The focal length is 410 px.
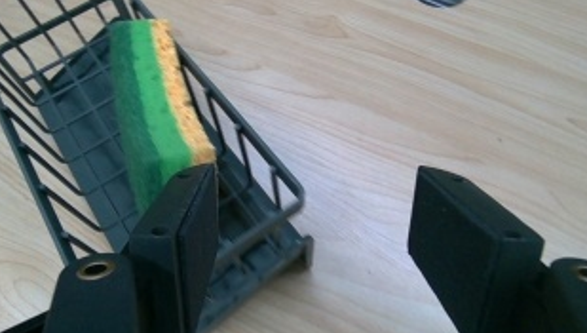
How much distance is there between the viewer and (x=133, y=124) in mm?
166

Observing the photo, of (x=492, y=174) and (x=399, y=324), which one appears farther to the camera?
(x=492, y=174)

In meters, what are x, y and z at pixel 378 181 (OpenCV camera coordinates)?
(0.057, 0.010, 0.278)

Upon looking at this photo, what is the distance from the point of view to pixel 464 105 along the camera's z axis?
30.6cm

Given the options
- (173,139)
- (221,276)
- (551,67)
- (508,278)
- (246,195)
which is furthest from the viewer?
(551,67)

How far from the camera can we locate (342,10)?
360mm

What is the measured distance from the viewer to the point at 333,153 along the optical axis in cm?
29.0

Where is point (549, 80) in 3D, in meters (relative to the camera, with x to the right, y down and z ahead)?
(0.191, -0.063, 0.314)

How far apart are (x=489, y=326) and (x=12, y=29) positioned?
0.441m

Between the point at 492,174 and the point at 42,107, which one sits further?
the point at 42,107

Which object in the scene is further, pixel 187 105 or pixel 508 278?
pixel 187 105

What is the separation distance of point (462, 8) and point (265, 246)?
0.892 ft

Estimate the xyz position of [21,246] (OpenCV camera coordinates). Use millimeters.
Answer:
(-180, 53, 265)

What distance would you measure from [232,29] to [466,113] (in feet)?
0.656

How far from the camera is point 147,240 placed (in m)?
0.069

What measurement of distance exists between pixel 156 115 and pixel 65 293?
0.119 metres

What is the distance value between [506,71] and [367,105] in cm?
11.1

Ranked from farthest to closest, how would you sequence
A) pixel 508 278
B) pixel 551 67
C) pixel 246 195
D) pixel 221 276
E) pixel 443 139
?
pixel 551 67
pixel 443 139
pixel 246 195
pixel 221 276
pixel 508 278

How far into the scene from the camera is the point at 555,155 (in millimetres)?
283

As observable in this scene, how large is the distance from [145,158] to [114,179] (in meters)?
0.131

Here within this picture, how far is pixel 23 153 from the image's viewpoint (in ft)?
0.602

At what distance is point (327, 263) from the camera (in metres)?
0.251

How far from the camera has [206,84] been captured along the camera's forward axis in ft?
0.638
